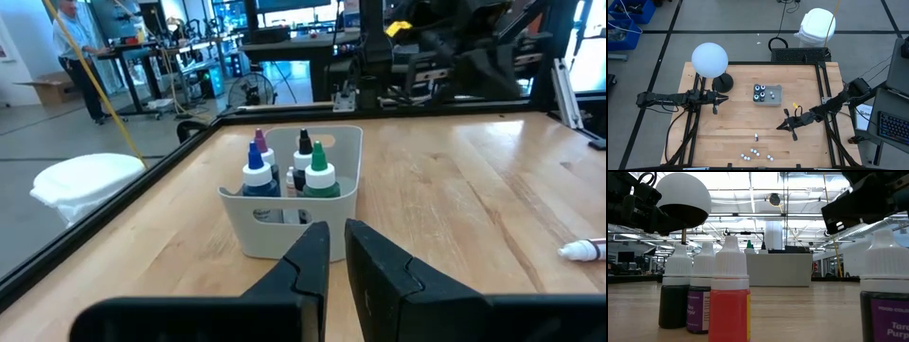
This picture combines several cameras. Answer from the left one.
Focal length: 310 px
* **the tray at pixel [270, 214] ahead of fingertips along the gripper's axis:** 17.0 centimeters
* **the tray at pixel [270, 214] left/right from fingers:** Left: 4.5 centimeters
